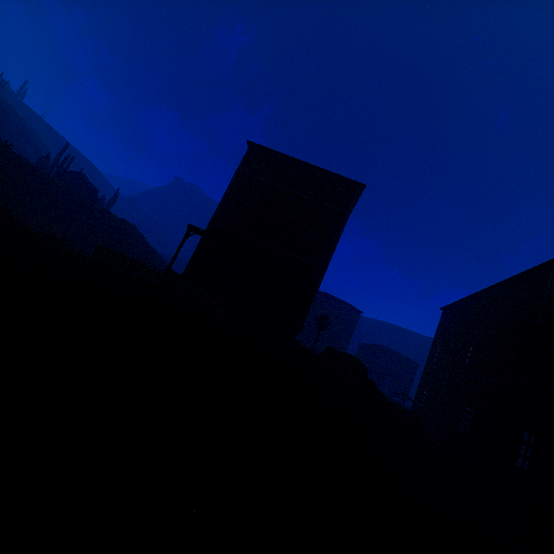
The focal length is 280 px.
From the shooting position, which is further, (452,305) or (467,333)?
(452,305)

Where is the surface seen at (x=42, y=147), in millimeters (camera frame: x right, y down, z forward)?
(-44194, -24425, 52281)

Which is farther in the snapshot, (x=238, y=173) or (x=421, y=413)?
(x=421, y=413)

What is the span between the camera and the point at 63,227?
24.8m

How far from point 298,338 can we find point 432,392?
23090 mm

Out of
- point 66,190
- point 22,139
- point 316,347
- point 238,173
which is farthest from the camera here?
point 22,139

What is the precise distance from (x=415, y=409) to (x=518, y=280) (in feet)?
45.2

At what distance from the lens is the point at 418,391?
24656 millimetres

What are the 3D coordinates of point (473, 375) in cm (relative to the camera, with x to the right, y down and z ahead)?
(1186, 594, 1675)

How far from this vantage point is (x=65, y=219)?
25.5m

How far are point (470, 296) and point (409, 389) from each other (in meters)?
29.2

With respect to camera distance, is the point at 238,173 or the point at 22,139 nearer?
the point at 238,173

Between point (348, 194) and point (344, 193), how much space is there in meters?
0.23

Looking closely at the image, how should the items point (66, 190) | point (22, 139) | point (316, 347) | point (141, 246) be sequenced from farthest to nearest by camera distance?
1. point (22, 139)
2. point (316, 347)
3. point (141, 246)
4. point (66, 190)

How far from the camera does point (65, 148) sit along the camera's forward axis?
37000mm

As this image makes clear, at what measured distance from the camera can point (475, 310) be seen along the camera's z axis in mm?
19797

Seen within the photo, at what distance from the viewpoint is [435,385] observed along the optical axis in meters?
21.5

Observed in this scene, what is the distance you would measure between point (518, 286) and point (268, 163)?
54.7 feet

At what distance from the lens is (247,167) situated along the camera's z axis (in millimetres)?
18656

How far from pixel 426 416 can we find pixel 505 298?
10.6 m

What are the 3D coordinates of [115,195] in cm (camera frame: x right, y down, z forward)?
(-2645, -1340, 4538)

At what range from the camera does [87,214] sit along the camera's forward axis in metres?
28.6

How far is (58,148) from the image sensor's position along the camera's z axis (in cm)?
7425
